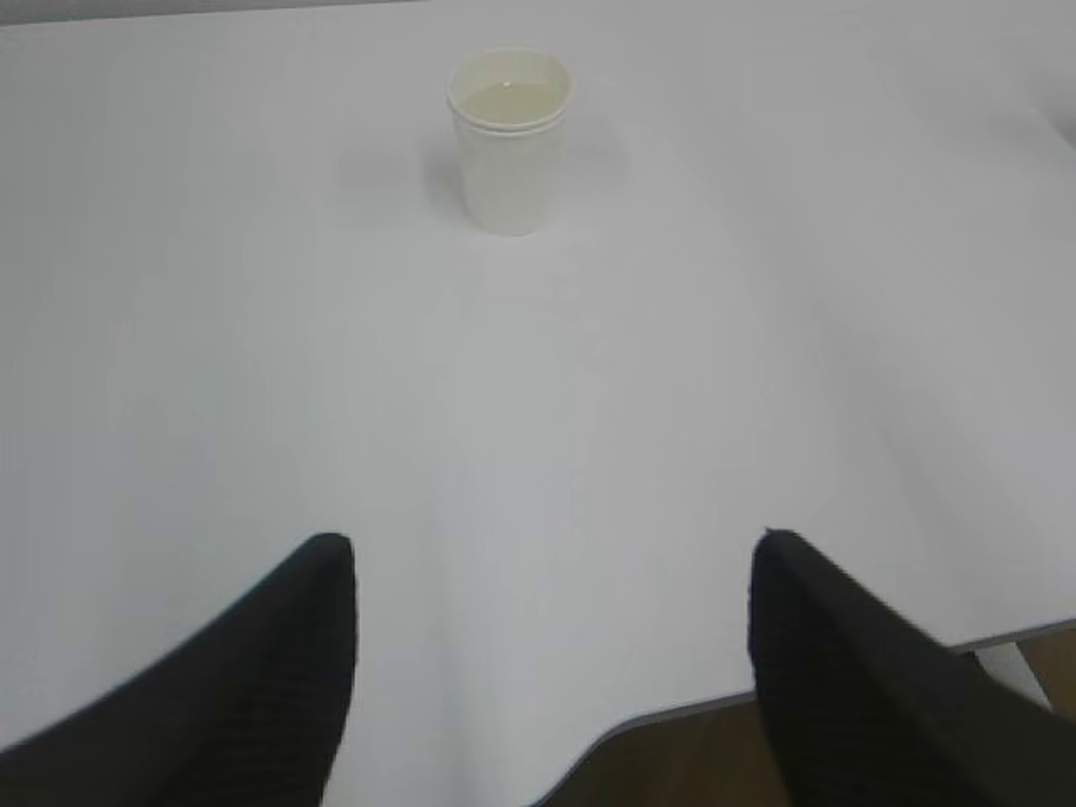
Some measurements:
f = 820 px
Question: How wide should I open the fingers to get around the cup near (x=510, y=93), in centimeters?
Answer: 5.5

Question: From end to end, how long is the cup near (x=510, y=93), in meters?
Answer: 0.104

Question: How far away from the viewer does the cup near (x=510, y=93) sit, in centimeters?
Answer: 48.7

